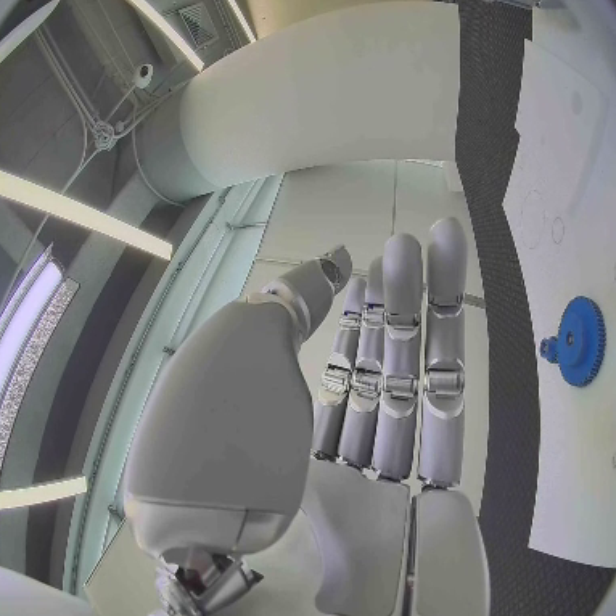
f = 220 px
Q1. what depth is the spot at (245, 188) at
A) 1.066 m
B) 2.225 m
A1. B) 2.225 m

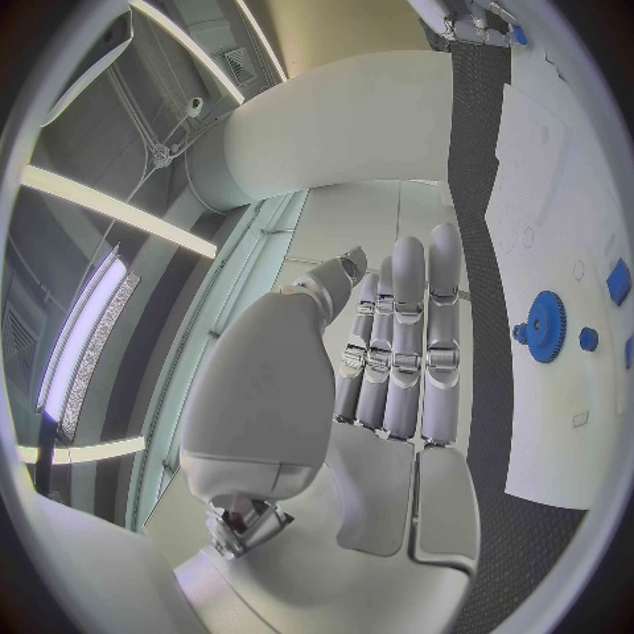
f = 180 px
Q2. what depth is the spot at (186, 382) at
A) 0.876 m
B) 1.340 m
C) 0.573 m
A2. B) 1.340 m

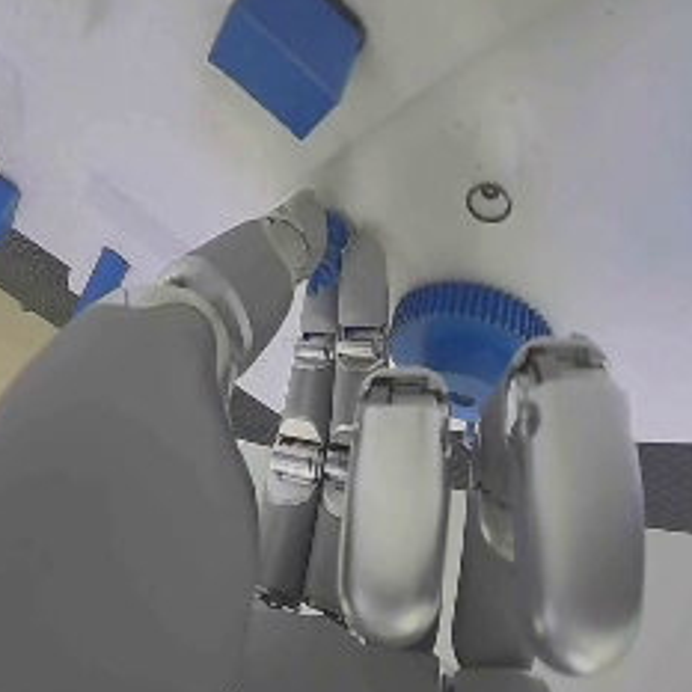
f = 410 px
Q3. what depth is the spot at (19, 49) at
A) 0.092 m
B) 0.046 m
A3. A) 0.092 m

